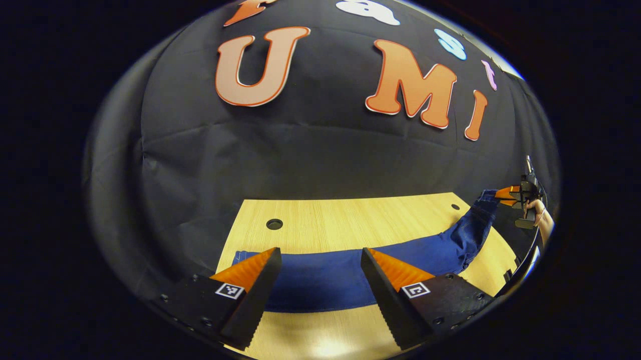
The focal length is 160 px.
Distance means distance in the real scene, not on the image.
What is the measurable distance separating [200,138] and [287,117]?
0.29m

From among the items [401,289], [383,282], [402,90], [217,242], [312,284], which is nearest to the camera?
[401,289]

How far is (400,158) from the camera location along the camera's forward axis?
553 mm

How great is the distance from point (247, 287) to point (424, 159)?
0.72m

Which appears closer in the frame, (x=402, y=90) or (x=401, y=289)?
(x=401, y=289)

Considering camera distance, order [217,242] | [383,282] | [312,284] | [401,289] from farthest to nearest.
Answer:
[217,242]
[312,284]
[383,282]
[401,289]

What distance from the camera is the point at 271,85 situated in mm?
345

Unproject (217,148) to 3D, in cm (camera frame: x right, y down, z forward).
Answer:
(-33.2, -12.6, 43.3)

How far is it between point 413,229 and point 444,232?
13.8cm

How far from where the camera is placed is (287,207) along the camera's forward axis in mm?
567

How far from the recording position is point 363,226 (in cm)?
48.6

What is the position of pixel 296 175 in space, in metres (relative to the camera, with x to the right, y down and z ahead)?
(-0.079, -0.028, 0.549)

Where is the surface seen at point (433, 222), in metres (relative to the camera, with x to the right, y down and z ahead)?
(0.440, 0.175, 0.488)

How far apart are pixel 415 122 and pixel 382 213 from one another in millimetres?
404

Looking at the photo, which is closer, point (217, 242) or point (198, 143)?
point (198, 143)

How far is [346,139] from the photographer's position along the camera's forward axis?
490 millimetres

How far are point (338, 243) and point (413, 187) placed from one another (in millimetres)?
478

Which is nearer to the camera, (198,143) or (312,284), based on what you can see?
(312,284)

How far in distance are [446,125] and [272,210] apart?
0.80 metres

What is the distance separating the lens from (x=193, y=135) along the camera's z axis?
14.74 inches

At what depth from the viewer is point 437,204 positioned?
2.024ft

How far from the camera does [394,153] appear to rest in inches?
21.19

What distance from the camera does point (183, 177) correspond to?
0.42 m
